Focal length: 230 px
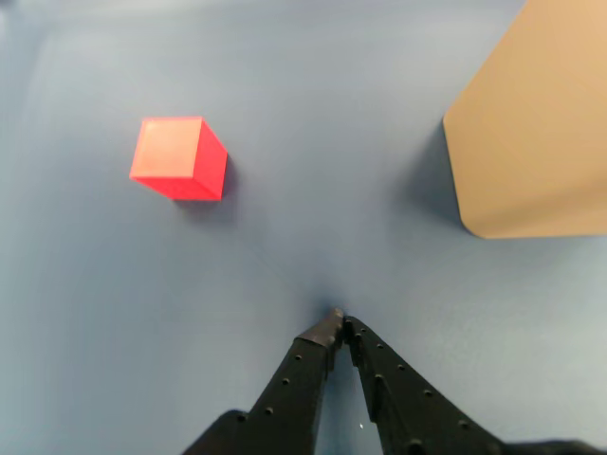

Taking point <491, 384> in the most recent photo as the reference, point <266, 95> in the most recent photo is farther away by 5 centimetres.
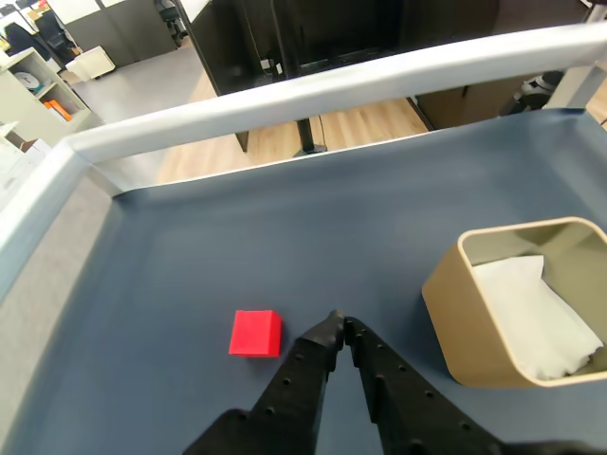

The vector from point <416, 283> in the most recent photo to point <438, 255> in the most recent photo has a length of 4 centimetres.
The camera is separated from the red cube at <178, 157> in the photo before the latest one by 14 centimetres.
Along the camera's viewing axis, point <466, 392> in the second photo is 20 centimetres out.
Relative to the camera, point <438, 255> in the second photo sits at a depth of 27 centimetres.
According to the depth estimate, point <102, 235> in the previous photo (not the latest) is 17 centimetres from the camera.
